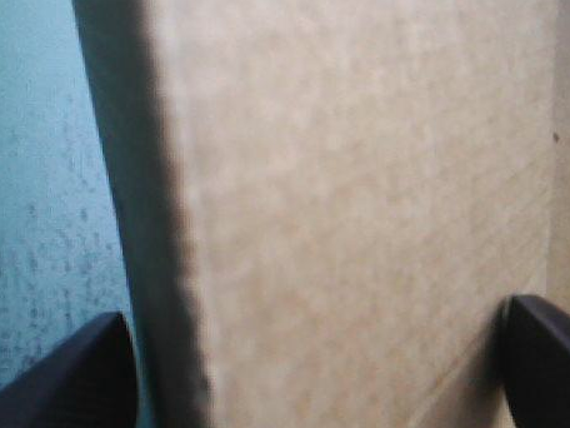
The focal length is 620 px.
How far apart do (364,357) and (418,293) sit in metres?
0.015

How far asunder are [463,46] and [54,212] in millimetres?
311

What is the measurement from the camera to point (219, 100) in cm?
6.3

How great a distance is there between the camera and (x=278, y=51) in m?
0.068

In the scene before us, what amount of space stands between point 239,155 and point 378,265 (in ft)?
0.100

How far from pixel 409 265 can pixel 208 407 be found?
0.126 feet

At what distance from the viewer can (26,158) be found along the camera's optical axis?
37.1cm

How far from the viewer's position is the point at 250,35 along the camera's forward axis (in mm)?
65

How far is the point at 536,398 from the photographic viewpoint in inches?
4.12

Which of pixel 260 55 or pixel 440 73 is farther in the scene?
pixel 440 73

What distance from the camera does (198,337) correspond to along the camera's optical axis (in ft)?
0.218

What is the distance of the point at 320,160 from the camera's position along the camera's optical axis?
0.075 m

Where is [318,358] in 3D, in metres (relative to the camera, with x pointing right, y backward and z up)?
(0.004, -0.079, -0.018)

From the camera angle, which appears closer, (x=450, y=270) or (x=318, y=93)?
(x=318, y=93)

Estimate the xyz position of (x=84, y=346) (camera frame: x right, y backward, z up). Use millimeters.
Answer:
(-32, -103, -21)

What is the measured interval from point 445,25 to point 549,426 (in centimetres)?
6.6

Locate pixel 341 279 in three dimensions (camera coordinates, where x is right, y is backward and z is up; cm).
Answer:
(0.7, -8.0, -0.9)

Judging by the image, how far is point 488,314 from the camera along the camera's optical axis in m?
0.117

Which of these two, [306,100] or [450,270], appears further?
[450,270]

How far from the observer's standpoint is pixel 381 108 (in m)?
0.083
